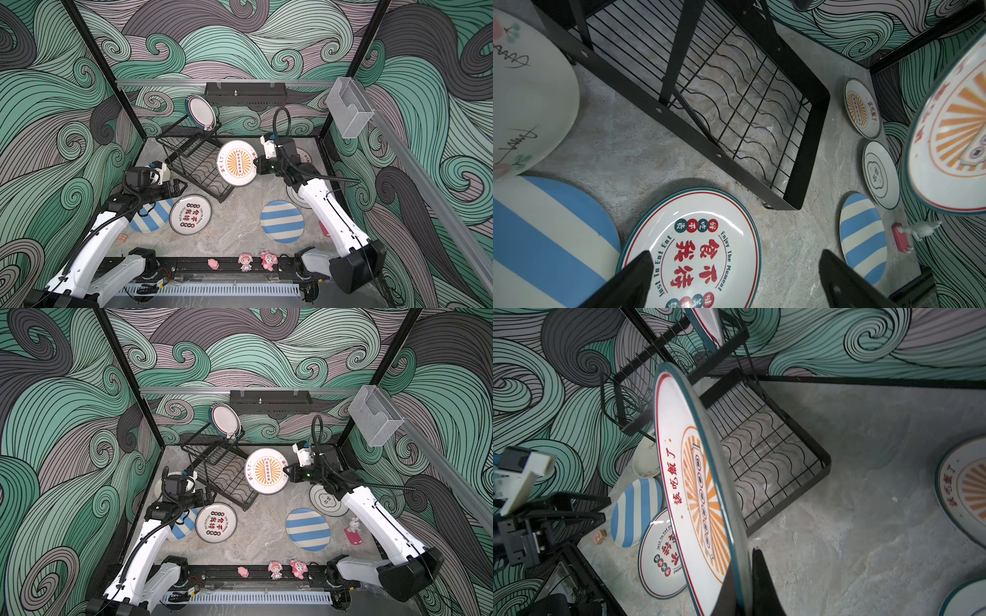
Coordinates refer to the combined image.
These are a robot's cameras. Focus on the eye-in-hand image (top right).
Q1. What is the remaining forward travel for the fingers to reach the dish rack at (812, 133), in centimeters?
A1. 28.3

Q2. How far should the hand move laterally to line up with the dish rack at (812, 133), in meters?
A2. 0.167 to the right

